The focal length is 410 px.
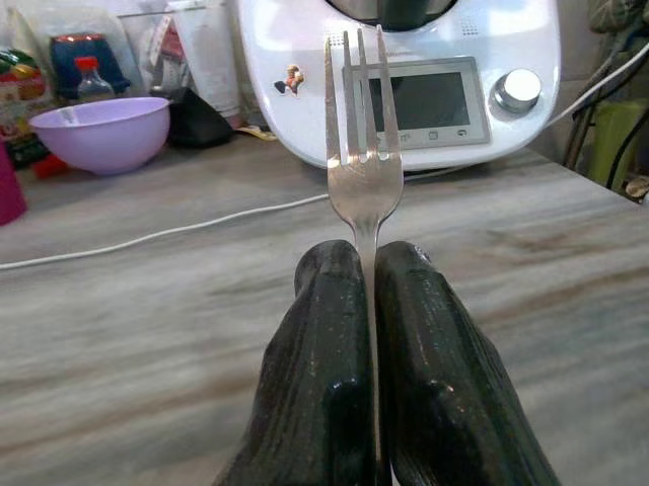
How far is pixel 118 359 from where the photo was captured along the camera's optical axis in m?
0.198

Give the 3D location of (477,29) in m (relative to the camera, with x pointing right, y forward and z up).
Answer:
(0.136, 0.367, 0.186)

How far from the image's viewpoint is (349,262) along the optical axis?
0.273ft

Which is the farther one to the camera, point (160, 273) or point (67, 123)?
point (67, 123)

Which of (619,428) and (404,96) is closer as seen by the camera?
(619,428)

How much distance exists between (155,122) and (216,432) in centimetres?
37.2

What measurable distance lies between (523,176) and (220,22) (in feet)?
1.309

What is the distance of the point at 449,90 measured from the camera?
1.181ft

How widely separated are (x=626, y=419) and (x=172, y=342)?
0.638ft

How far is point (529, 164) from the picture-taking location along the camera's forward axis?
380 mm

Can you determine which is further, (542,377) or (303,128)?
(303,128)

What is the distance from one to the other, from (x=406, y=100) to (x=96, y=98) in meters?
0.392

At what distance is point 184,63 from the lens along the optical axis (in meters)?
0.530

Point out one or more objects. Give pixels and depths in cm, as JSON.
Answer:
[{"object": "silver metal fork", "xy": [364, 171], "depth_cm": 12.4}]

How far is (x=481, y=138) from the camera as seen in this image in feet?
1.155

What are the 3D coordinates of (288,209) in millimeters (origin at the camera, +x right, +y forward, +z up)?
(-29, 336, 24)

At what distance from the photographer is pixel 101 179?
0.446 meters

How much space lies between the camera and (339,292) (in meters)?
0.071
